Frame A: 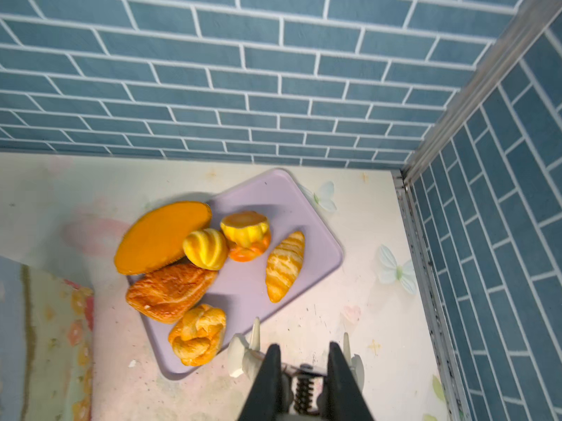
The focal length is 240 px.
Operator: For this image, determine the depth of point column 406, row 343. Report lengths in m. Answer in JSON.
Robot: {"value_m": 0.431}
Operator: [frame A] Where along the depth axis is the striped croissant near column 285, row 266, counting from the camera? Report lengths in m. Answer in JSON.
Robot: {"value_m": 0.444}
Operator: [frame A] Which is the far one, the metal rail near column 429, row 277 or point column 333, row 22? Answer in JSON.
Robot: {"value": "metal rail near column 429, row 277"}
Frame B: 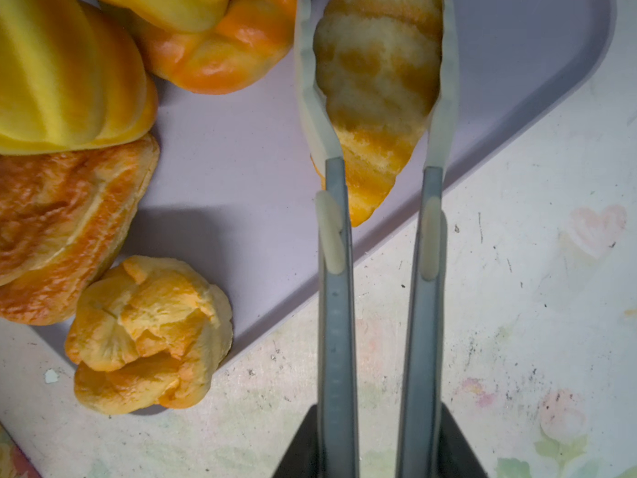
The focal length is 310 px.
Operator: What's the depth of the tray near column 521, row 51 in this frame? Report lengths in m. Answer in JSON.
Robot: {"value_m": 0.155}
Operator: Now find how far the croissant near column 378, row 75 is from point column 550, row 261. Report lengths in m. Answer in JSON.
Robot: {"value_m": 0.154}
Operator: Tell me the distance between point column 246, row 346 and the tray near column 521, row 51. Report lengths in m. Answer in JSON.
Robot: {"value_m": 0.238}
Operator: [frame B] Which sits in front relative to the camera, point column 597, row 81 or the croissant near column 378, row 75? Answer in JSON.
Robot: {"value": "croissant near column 378, row 75"}
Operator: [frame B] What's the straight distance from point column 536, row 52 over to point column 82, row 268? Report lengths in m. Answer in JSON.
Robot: {"value_m": 0.270}
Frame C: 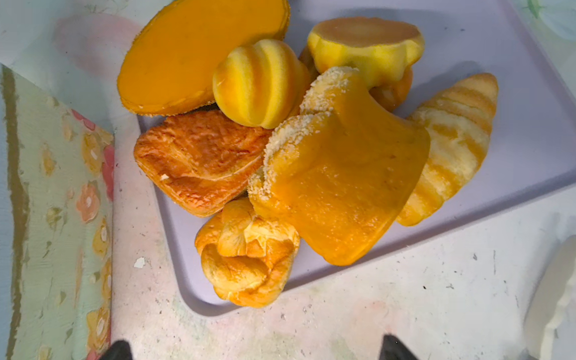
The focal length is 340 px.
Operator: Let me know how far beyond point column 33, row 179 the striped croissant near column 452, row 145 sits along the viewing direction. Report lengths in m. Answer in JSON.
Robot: {"value_m": 0.066}
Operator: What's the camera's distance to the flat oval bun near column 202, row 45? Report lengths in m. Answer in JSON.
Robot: {"value_m": 0.297}
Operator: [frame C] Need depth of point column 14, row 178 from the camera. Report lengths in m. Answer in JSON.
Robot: {"value_m": 0.201}
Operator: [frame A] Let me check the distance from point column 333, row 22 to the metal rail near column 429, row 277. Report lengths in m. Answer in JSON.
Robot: {"value_m": 0.508}
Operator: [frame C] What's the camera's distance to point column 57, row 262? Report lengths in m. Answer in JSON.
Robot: {"value_m": 0.239}
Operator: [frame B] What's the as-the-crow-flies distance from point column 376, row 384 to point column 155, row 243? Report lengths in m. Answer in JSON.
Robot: {"value_m": 0.172}
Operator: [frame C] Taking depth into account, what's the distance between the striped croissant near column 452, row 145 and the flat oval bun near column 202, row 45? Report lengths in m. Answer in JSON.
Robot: {"value_m": 0.224}
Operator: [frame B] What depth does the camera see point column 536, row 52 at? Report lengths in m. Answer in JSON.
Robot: {"value_m": 0.153}
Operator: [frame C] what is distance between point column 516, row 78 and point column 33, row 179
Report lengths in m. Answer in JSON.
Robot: {"value_m": 0.416}
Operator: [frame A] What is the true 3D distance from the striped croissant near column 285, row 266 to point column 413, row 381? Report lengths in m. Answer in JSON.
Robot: {"value_m": 0.306}
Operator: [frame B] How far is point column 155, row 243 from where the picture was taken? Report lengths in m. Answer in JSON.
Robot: {"value_m": 0.219}
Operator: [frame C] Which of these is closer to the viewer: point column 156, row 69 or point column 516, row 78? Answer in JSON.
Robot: {"value": "point column 156, row 69"}
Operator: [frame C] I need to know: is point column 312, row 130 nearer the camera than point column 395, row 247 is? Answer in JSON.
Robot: {"value": true}
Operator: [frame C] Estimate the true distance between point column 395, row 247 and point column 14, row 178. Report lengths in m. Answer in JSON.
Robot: {"value_m": 0.298}
